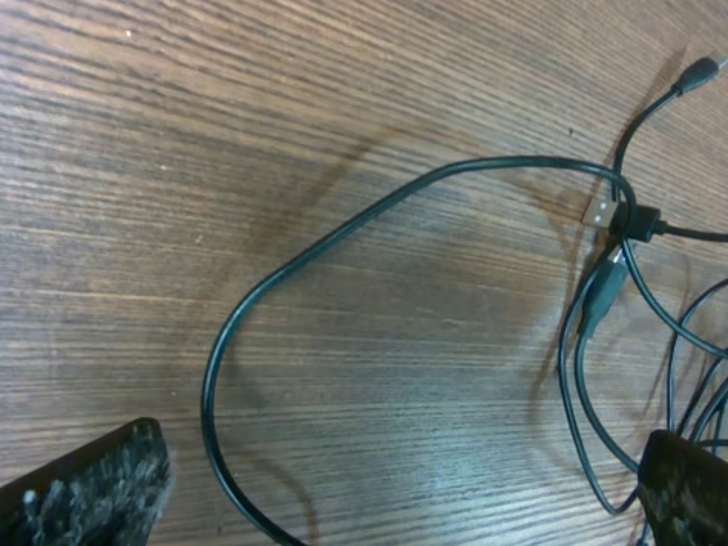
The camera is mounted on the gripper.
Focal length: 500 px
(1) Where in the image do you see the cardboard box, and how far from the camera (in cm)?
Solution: No cardboard box in view, so I can't say.
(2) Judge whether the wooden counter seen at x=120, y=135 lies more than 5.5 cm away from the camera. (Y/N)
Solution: Y
